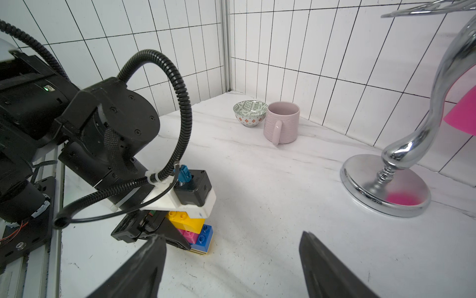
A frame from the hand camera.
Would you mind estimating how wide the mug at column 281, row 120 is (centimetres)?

approx. 9.2 centimetres

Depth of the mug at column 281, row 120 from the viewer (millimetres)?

approx. 443 millimetres

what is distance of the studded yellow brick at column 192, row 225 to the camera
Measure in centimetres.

approx. 23.4 centimetres

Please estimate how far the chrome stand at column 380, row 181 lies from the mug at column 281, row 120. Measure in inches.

approx. 9.5 inches

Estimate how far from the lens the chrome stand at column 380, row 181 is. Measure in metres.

approx. 0.346 metres

